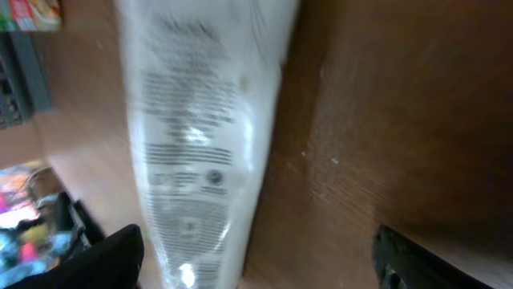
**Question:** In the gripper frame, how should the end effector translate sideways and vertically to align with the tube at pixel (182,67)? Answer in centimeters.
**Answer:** 3.3 cm to the left / 5.3 cm up

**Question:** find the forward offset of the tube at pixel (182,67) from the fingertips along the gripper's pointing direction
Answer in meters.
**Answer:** 0.051 m

